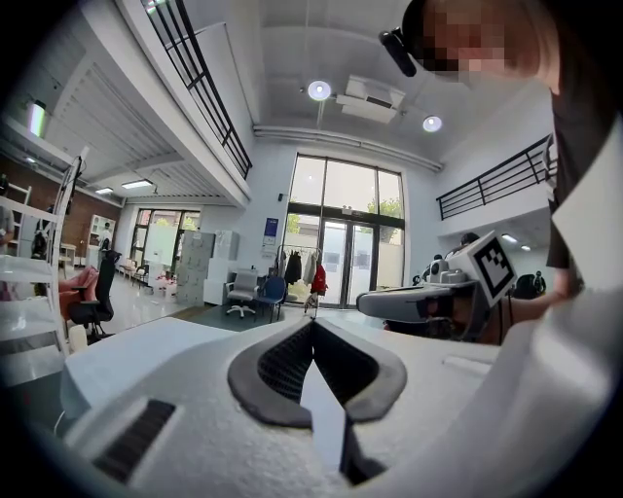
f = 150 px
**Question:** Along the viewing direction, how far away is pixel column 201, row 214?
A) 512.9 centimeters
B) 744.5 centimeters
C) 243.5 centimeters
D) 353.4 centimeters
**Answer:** D)

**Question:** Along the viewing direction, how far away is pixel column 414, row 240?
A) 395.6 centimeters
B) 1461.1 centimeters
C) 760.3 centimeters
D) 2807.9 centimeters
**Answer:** A)

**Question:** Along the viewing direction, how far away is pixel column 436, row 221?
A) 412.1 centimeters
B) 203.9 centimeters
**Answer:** A)

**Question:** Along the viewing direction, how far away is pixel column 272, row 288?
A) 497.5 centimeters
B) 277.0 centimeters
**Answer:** B)

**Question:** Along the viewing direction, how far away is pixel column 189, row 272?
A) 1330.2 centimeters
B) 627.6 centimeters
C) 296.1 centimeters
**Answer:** C)

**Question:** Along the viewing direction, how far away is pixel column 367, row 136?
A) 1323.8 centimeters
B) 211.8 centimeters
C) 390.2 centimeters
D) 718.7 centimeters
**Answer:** C)

